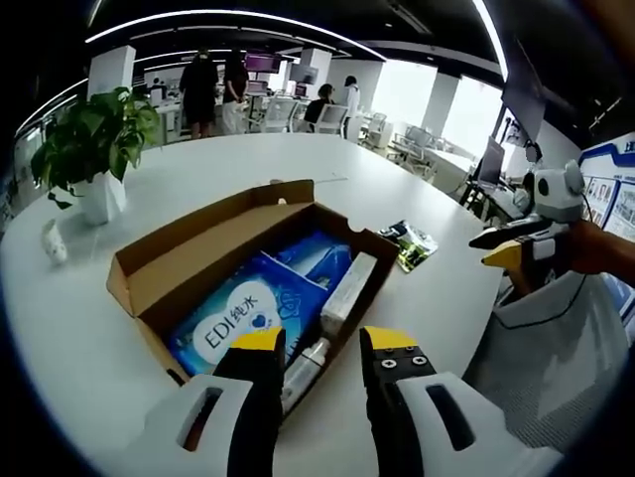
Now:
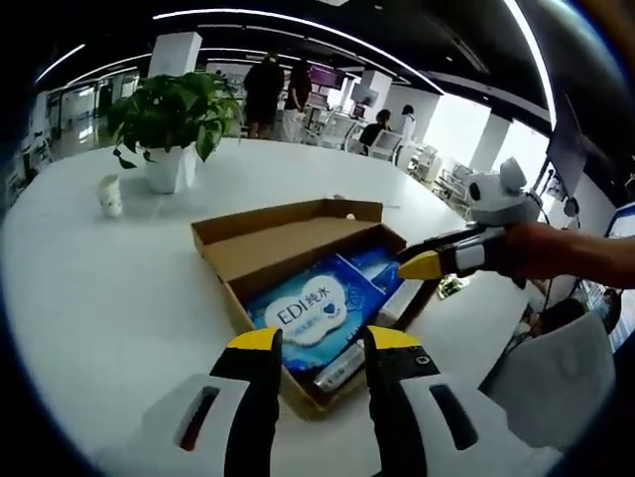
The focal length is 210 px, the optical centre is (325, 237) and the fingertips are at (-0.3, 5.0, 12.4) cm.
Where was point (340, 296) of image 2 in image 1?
[270, 303]
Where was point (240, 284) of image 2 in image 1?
[157, 313]
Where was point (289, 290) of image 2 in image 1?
[212, 307]
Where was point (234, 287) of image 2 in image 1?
[147, 320]
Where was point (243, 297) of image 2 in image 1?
[166, 325]
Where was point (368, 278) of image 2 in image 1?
[302, 274]
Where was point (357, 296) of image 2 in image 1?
[292, 299]
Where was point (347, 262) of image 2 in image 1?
[274, 259]
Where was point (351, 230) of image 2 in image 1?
[277, 218]
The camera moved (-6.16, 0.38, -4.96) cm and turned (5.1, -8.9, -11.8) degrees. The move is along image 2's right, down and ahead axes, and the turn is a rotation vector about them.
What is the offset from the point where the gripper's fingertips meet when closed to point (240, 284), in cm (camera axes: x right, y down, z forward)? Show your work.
Match in image 1: (157, 313)
Lens distortion: too large to triangulate
Estimated depth ≈ 20.7 cm
Right of the camera ≈ -9.0 cm
Down from the camera ≈ 5.1 cm
From the fingertips = (right, down, depth) - fingertips = (-9.0, 5.1, 20.7) - (-0.3, 5.0, 12.4) = (-8.7, 0.1, 8.3) cm
Between the fingers? no
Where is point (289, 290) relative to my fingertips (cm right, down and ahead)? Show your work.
Match in image 1: (212, 307)
Lens distortion: too large to triangulate
Estimated depth ≈ 25.9 cm
Right of the camera ≈ -4.6 cm
Down from the camera ≈ 6.8 cm
From the fingertips = (right, down, depth) - fingertips = (-4.6, 6.8, 25.9) - (-0.3, 5.0, 12.4) = (-4.3, 1.8, 13.5) cm
Between the fingers? no
